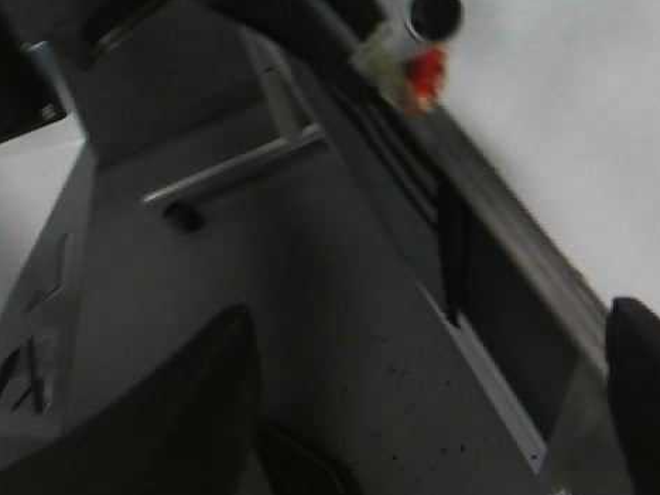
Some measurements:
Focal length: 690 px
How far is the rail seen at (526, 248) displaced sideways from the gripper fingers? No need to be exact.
4 cm to the right
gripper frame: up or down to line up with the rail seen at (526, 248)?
down
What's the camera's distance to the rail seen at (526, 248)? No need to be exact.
approximately 28 cm
